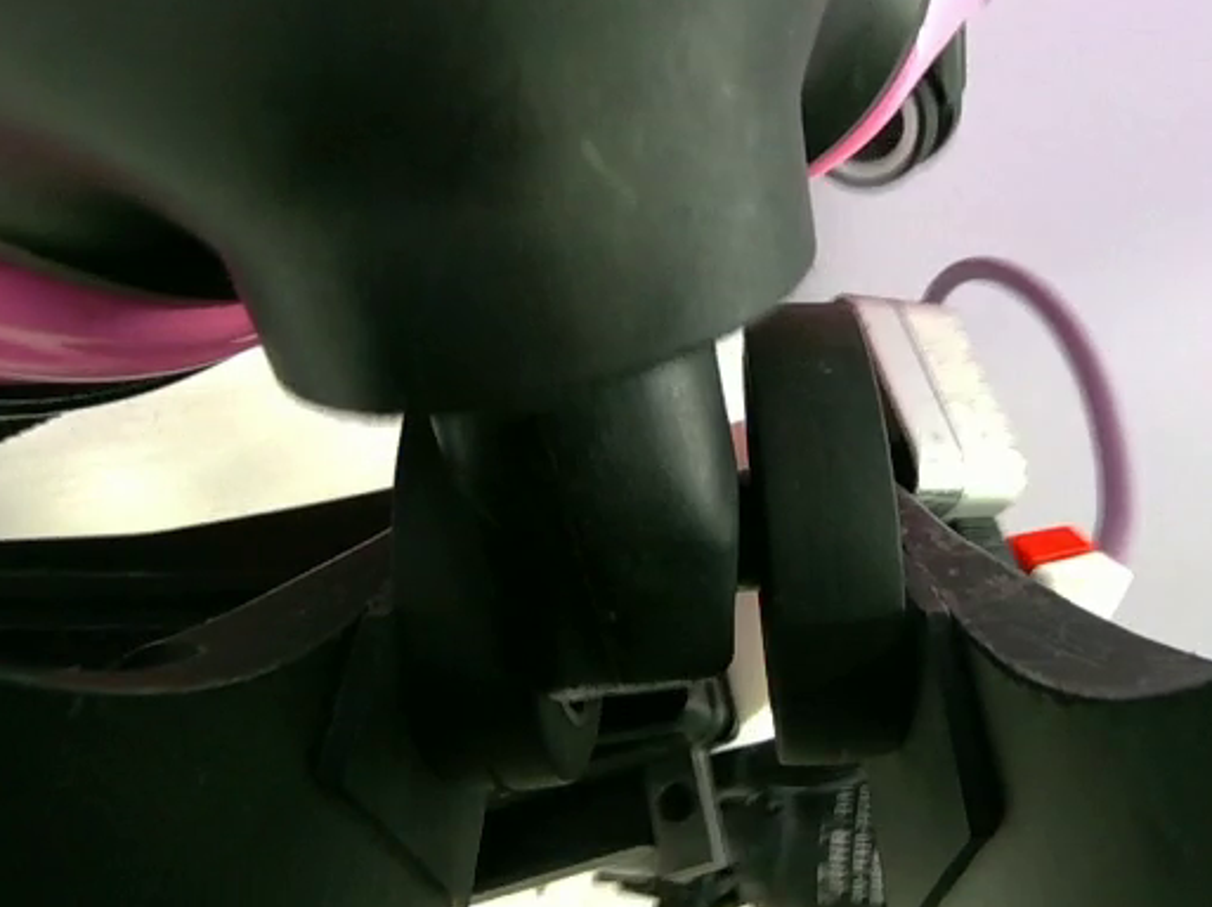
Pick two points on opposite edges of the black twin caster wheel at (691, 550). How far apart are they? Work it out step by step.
Real size ≈ 5.0 cm
Edges: (394, 587), (898, 525)
Size in pixels = √((898 − 394)² + (587 − 525)²) = 508 px
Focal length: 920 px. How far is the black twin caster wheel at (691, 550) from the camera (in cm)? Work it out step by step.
Distance = focal length × real size ÷ size in pixels = 920 × 5.0 ÷ 508 = 9.1 cm
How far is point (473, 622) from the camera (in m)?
0.086
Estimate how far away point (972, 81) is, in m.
0.706
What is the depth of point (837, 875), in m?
0.191
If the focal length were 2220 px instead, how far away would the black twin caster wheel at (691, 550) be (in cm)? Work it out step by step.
Distance = focal length × real size ÷ size in pixels = 2220 × 5.0 ÷ 508 = 21.9 cm
